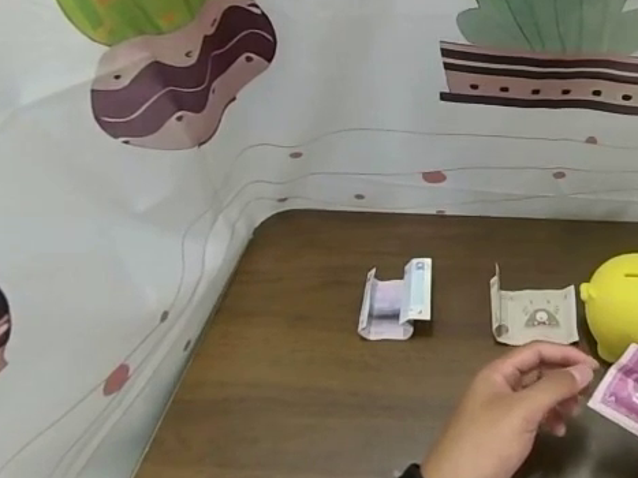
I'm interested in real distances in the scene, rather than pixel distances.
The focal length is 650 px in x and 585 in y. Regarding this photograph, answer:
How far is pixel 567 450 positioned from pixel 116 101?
0.460 meters

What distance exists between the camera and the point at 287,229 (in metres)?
0.792

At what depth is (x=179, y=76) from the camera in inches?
20.56

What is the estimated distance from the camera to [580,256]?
2.091 feet

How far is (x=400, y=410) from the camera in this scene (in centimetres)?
59.2

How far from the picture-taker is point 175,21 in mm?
476

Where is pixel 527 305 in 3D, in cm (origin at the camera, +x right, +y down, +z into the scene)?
(19.7, 7.4, 62.0)

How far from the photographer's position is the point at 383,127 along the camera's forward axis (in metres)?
0.613

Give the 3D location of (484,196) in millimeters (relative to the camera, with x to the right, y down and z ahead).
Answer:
(167, -45, 662)

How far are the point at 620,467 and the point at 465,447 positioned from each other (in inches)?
7.07

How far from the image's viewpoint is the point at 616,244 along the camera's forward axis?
64.4cm

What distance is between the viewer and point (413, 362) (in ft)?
2.028

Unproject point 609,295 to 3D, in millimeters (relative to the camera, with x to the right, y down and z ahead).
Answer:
(236, 56, 516)

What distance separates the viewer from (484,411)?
432 millimetres
